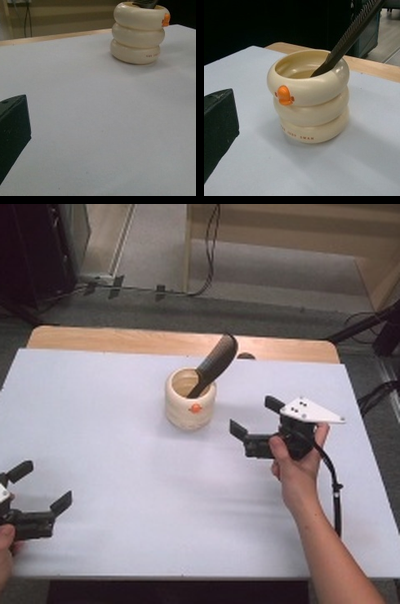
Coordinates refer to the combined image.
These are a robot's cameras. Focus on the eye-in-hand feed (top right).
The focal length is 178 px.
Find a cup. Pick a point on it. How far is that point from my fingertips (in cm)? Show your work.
Where the fingertips would meet: pixel (326, 108), depth ≈ 11.2 cm
Cup: pixel (309, 98), depth ≈ 19.1 cm
Ahead = object depth − fingertip depth = 19.1 − 11.2 = 7.9 cm
Right of the fingertips ≈ -1.2 cm
Down from the fingertips ≈ -0.6 cm
Total distance = √(ahead² + right² + down²) = √(7.9² + (-1.2)² + (-0.6)²) = 8.0 cm
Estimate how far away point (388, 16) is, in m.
3.205
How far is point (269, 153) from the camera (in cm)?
23.7
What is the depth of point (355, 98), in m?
0.310
